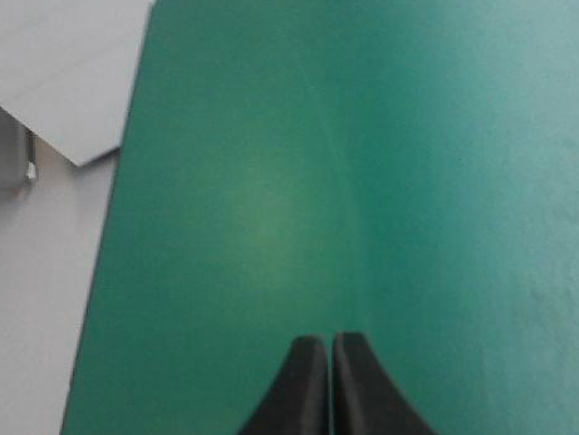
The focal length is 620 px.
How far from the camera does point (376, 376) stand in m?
0.10

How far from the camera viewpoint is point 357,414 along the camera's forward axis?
0.09 m

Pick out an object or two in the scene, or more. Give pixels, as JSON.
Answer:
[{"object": "pale cabinet", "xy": [38, 49]}]

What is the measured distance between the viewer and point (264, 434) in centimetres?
8.3

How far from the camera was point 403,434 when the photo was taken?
81 mm

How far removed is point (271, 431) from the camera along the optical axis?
8.3 centimetres

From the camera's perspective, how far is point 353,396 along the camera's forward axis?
0.09 metres

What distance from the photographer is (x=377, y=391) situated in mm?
93
